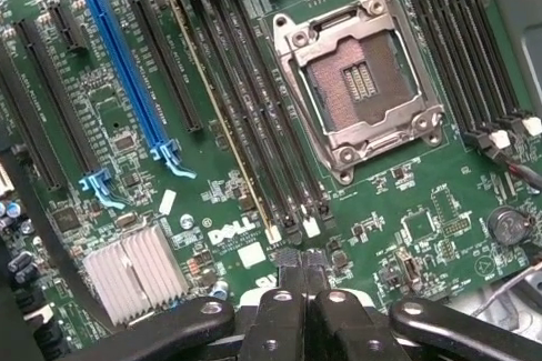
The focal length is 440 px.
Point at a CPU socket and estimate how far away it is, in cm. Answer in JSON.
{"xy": [358, 81], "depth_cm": 24.7}
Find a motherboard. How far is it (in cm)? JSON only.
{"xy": [222, 73], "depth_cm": 24.3}
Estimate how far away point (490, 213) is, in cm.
26.0
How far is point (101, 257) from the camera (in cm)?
23.8
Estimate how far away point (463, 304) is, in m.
0.271
